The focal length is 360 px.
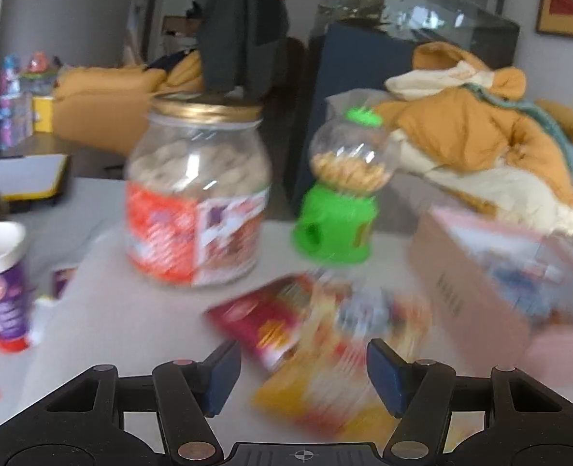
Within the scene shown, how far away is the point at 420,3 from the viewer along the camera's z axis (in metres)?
1.405

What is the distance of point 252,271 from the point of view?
321mm

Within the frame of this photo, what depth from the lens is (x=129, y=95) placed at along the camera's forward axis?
4.004ft

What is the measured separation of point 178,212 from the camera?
0.821 feet

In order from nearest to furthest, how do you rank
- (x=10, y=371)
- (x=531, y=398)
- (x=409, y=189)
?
(x=531, y=398), (x=10, y=371), (x=409, y=189)

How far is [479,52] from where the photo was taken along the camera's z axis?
1.557 meters

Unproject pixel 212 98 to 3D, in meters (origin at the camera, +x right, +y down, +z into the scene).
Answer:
(-0.060, -0.108, 0.273)

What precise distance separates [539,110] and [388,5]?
851 mm

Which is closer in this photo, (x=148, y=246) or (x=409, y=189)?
(x=148, y=246)

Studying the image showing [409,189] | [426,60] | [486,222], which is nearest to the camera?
[486,222]

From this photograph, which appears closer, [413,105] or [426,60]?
[413,105]

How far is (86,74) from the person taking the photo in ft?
3.919

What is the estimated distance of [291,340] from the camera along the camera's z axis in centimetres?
23.2

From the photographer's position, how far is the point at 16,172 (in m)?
0.630

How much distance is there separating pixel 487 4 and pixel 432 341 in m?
2.283

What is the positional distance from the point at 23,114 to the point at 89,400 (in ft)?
9.931

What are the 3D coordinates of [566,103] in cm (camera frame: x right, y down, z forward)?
(121.3, -59.8, 115.9)

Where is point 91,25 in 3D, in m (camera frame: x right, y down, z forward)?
(-2.094, -2.249, 2.993)

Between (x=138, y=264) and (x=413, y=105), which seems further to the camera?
(x=413, y=105)

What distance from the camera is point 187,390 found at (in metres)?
0.082

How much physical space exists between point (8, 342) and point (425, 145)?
3.472 ft

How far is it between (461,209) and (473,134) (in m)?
0.245

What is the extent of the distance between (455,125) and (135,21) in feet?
15.421
